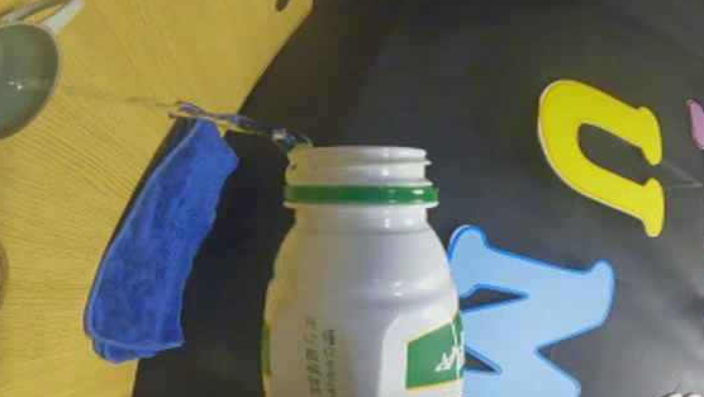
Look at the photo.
- Judging by depth only, is the surface at column 661, row 55 nearer to the viewer than the surface at column 396, row 190?
[A] No
[B] Yes
- A
- Measure how far the surface at column 331, row 42 and the surface at column 636, row 173 are from each other.
[A] 1493mm
[B] 1060mm
[C] 752mm
[D] 534mm
- D
- dist the surface at column 396, row 190 to the surface at column 375, row 69?
[A] 2157mm
[B] 519mm
[C] 254mm
[D] 1058mm
- B
- how far the surface at column 499, row 336 from the surface at column 648, row 274
[A] 178mm
[B] 264mm
- B
